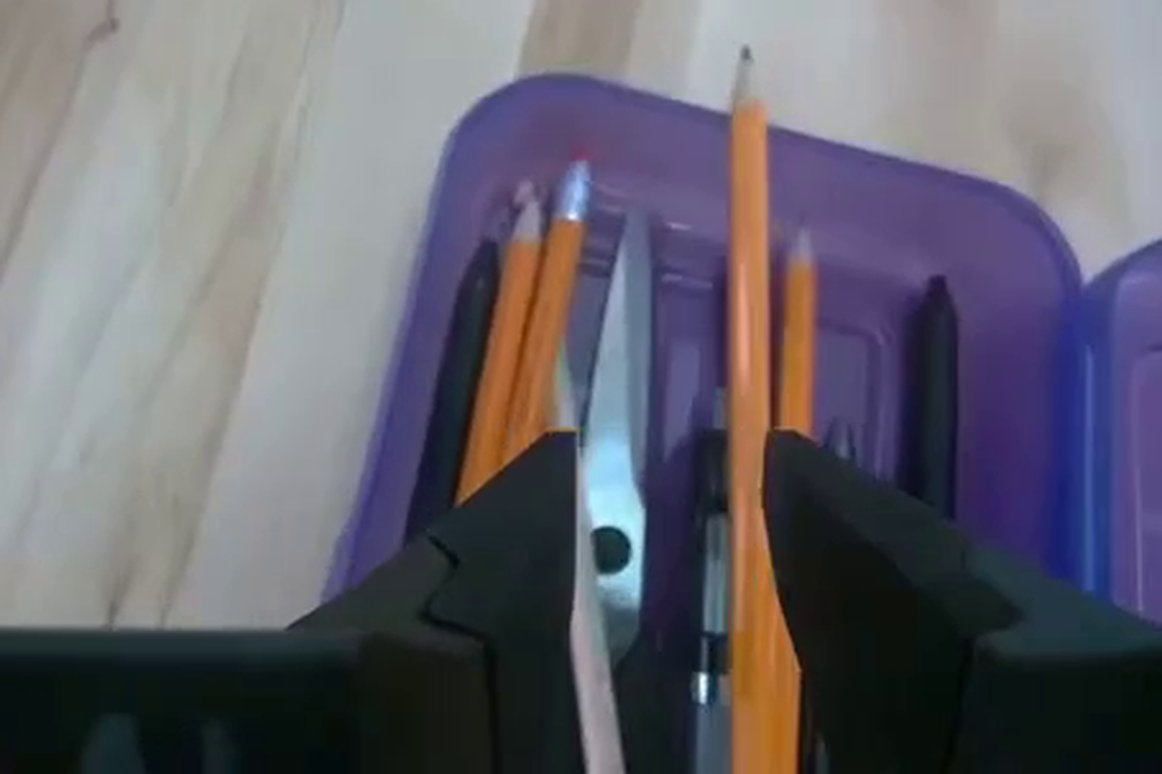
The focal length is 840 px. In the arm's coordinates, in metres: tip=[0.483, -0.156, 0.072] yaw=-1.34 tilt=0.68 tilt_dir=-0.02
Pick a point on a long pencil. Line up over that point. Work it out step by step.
Long pencil: pixel (747, 315)
Where the gripper would land: (572, 504)
Offset right in the image: about 0.024 m
Offset up in the image: about 0.031 m
Image right, in the arm's axes = (cos(yaw), sin(yaw)) = (cos(-1.34), sin(-1.34)) = (0.229, -0.973)
Image up, in the arm's axes = (-sin(yaw), cos(yaw)) = (0.973, 0.229)
Move = offset right * image right + offset up * image up = 0.024 * (0.229, -0.973) + 0.031 * (0.973, 0.229) = (0.036, -0.016) m
Target = tip + move = (0.483, -0.156) + (0.036, -0.016) = (0.519, -0.172) m
Length of the move = sqrt(0.036^2 + (-0.016)^2) = 0.039 m
Lined up before the move (within 0.02 m)? 0.039 >= 0.02, so no
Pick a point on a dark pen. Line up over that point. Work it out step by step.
Dark pen: pixel (935, 389)
Where the gripper would land: (572, 504)
Offset right in the image: about 0.084 m
Offset up in the image: about 0.026 m
Image right, in the arm's axes = (cos(yaw), sin(yaw)) = (cos(-1.34), sin(-1.34)) = (0.229, -0.973)
Image up, in the arm's axes = (-sin(yaw), cos(yaw)) = (0.973, 0.229)
Move = offset right * image right + offset up * image up = 0.084 * (0.229, -0.973) + 0.026 * (0.973, 0.229) = (0.045, -0.076) m
Target = tip + move = (0.483, -0.156) + (0.045, -0.076) = (0.528, -0.232) m
Length of the move = sqrt(0.045^2 + (-0.076)^2) = 0.088 m
Lined up before the move (within 0.02 m)? 0.088 >= 0.02, so no
